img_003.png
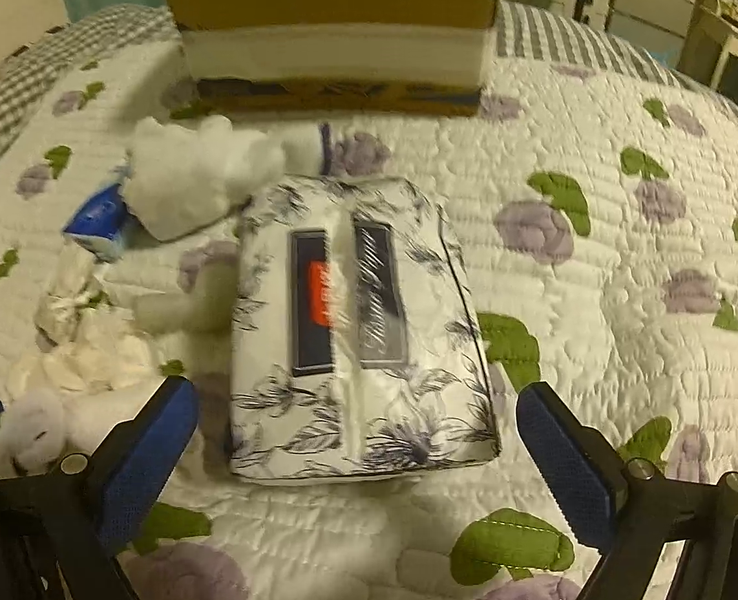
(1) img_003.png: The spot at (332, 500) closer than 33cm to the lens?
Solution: Yep
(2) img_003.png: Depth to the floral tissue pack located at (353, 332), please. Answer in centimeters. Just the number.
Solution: 11.7
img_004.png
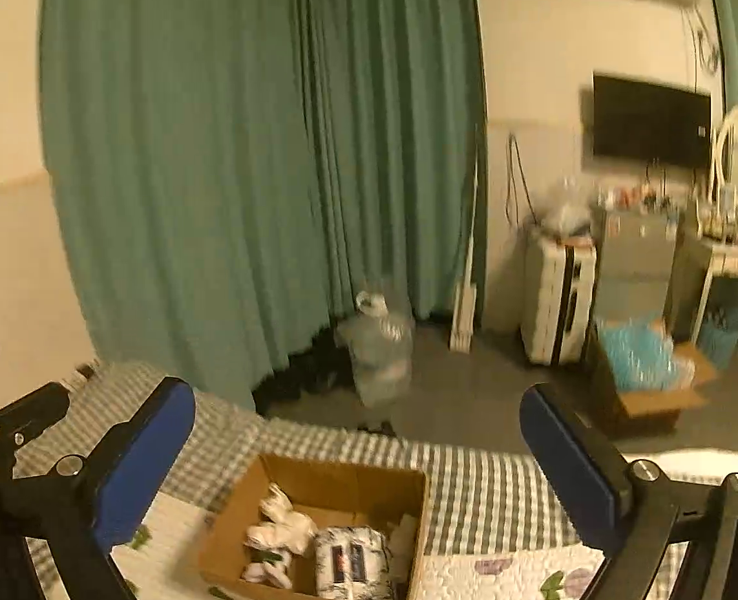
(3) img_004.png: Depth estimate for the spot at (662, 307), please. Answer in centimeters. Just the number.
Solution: 150.2
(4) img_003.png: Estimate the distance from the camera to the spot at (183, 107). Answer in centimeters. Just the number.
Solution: 28.4
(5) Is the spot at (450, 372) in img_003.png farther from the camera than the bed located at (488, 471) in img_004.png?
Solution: Nope
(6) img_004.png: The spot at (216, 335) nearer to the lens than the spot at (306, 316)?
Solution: Yep
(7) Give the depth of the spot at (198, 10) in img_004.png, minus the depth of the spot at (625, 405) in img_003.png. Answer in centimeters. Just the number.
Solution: 86.9
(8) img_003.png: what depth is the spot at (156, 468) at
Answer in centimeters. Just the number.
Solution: 8.1
